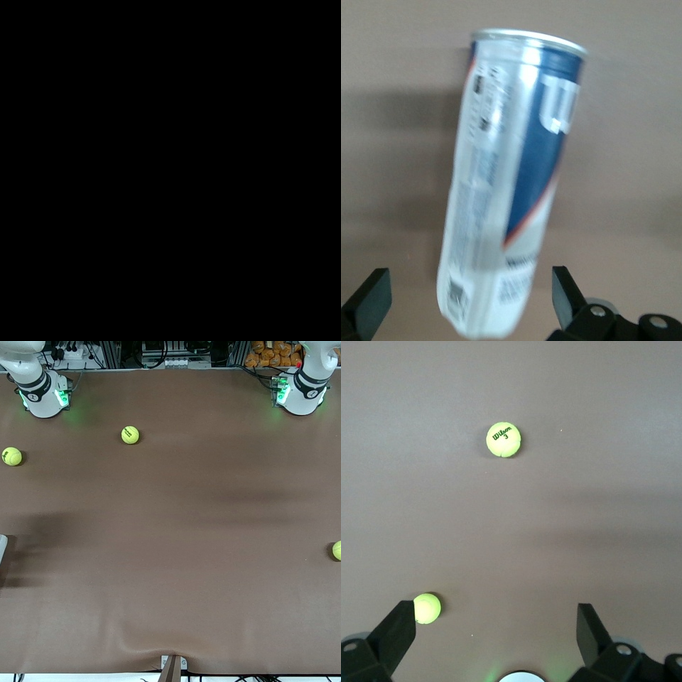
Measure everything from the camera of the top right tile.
Q: Tell me if the tool tip is pointed at the can @ 509,185 with no more than 4.1 centimetres of miss.
A: no
